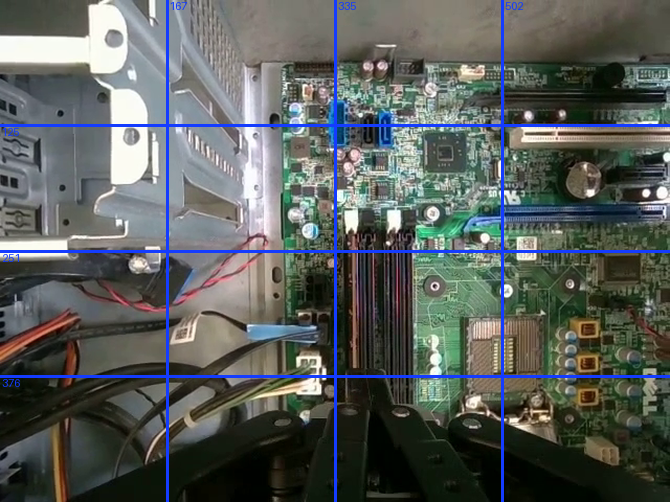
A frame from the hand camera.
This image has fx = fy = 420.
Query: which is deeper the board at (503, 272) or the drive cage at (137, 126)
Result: The board.
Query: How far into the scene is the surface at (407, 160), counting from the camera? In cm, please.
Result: Approx. 22.1 cm.
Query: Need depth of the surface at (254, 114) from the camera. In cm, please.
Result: Approx. 23.0 cm.
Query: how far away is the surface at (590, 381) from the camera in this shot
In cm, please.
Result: Approx. 22.8 cm.
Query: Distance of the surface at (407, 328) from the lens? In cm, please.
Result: Approx. 21.8 cm.
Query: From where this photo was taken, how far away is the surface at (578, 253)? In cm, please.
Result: Approx. 22.7 cm.
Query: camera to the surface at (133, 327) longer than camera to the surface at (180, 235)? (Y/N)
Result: Y.
